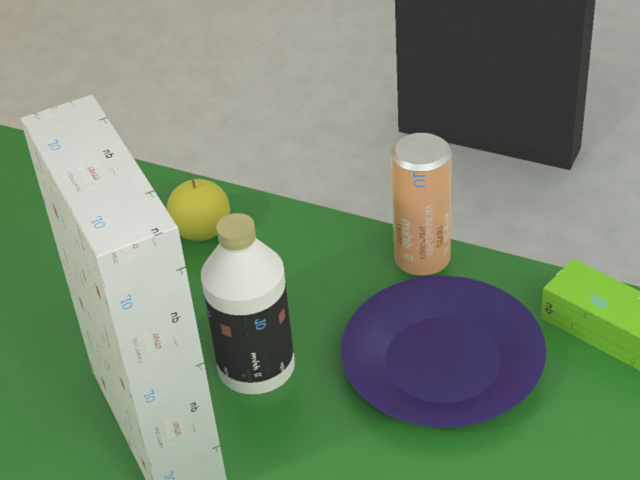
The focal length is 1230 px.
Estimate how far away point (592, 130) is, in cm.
280.3
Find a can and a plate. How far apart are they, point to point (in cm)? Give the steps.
Can: at (421, 203), depth ≈ 108.2 cm
Plate: at (443, 351), depth ≈ 107.1 cm
Offset in the image plane ≈ 13.1 cm
Depth offset = 108.2 - 107.1 = 1.1 cm
Straight-line distance = √(offset in the image plane² + depth offset²) = √(13.1² + 1.1²) = 13.1 cm
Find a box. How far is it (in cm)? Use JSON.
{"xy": [127, 290], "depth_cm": 80.9}
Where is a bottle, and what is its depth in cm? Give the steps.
Position in the image: (247, 309)
Opposite edges: (207, 310), (286, 296)
Span in the image = √((286 - 207)² + (310 - 296)²) = 80 px
True span ≈ 6.5 cm
Depth = focal length × true span / span in the image = 1230 × 6.5 / 80 = 99.9 cm
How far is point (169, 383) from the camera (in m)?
0.881
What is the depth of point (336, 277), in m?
1.154
